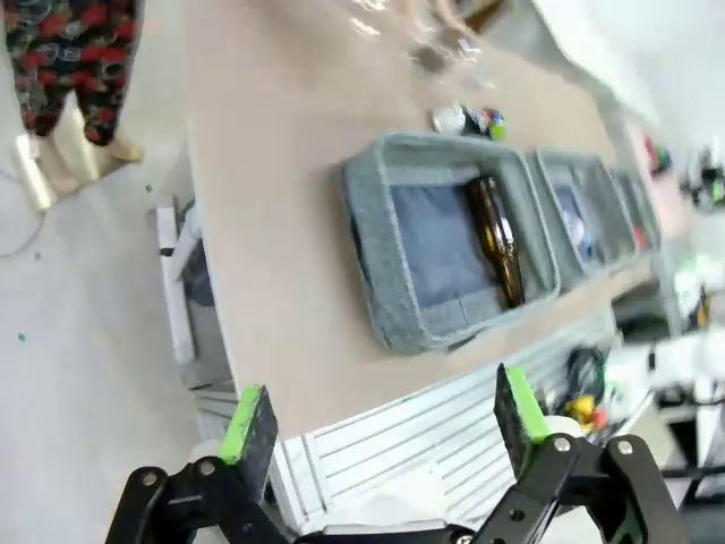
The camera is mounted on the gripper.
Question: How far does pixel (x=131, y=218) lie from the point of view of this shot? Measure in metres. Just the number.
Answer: 1.072

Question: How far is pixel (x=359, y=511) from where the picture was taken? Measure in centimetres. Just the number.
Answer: 51.7

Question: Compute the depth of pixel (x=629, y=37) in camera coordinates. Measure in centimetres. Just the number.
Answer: 223.3

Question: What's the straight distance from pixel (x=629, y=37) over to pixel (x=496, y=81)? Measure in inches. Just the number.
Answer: 105.4

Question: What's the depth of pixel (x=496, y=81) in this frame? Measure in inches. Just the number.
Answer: 29.0

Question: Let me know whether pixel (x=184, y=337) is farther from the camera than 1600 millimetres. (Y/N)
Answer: N.

